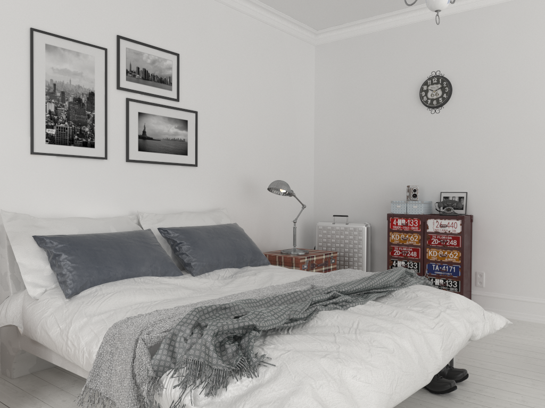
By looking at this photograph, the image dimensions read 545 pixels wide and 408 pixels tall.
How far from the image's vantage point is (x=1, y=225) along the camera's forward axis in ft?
9.44

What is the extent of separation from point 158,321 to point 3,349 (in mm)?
1485

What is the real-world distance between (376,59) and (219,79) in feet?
6.00

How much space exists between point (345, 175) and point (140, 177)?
2497 millimetres

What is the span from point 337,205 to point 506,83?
6.93ft

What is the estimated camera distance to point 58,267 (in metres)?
2.66

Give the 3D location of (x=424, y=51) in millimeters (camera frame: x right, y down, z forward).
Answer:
(1541, -1552, 4786)

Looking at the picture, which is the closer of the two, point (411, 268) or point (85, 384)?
point (85, 384)

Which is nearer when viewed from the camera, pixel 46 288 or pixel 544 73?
pixel 46 288

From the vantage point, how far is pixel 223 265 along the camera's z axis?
11.3 ft

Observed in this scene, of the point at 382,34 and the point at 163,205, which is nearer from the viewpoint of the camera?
the point at 163,205

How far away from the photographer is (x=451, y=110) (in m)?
4.63

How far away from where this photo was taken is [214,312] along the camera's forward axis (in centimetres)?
203

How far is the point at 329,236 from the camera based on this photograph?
5135 millimetres

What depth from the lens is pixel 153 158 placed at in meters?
3.79

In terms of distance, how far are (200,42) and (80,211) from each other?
1.86m

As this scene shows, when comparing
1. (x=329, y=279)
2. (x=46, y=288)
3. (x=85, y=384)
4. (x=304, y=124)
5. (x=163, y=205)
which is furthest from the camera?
(x=304, y=124)

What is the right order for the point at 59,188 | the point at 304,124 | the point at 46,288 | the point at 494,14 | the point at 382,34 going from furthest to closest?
the point at 304,124, the point at 382,34, the point at 494,14, the point at 59,188, the point at 46,288

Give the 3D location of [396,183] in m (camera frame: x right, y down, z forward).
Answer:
(1.31, -0.22, 4.98)

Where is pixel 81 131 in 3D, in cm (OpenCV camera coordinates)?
(-134, -51, 331)

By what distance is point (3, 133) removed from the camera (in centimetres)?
291

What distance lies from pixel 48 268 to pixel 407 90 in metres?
3.80

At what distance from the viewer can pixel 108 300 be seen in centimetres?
249
